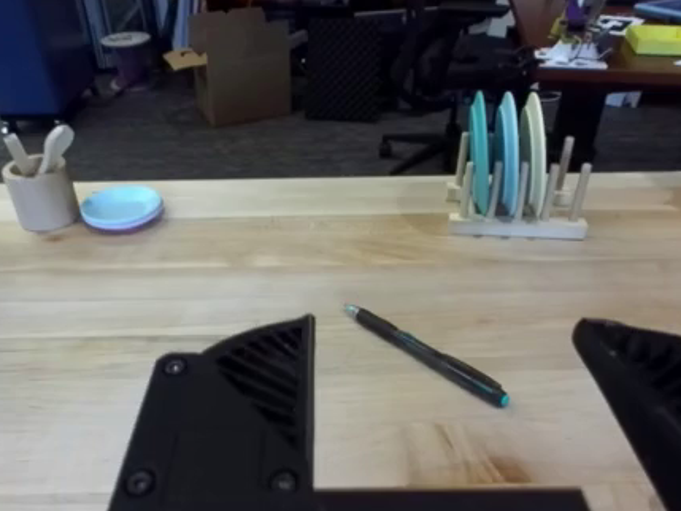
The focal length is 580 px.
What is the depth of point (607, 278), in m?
0.497
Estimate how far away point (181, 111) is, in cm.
337.7
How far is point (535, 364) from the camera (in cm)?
41.5
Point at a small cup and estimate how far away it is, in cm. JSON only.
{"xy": [43, 197], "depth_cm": 56.1}
